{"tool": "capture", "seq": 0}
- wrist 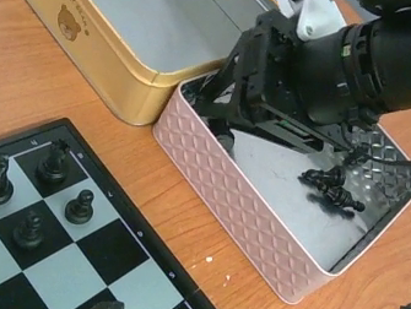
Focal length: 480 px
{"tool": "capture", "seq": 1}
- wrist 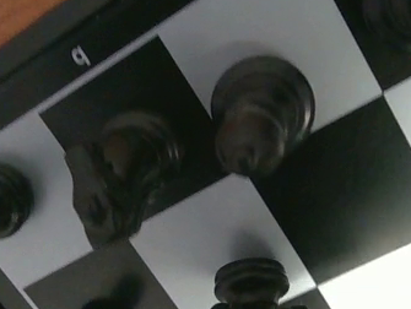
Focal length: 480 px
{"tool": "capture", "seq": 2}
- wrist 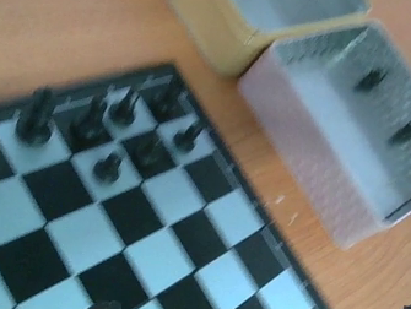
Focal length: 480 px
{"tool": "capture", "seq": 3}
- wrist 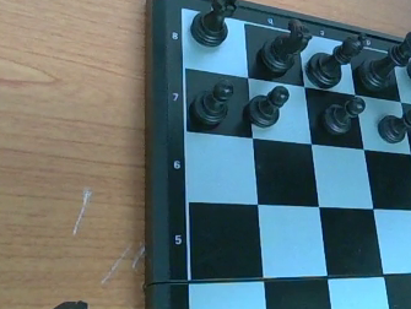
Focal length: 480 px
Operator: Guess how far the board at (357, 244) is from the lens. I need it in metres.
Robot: 0.220 m
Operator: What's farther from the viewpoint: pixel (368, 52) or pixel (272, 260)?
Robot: Pixel (368, 52)
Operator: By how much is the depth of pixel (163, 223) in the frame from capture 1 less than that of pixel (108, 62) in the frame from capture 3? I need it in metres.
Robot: 0.123 m
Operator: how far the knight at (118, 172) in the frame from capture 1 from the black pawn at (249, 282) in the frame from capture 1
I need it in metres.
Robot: 0.036 m
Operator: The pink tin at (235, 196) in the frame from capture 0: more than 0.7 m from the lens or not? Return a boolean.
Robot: False
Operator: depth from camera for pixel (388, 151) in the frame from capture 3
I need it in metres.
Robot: 0.247 m
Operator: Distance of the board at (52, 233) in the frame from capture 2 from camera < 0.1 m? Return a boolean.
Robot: False
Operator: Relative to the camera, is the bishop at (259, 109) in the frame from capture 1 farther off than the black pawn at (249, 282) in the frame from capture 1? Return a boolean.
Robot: False
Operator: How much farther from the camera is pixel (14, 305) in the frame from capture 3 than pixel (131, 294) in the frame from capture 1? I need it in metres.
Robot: 0.068 m
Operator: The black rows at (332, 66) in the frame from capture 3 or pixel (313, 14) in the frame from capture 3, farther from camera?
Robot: Pixel (313, 14) in the frame from capture 3
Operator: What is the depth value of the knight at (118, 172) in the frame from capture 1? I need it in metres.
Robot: 0.082 m
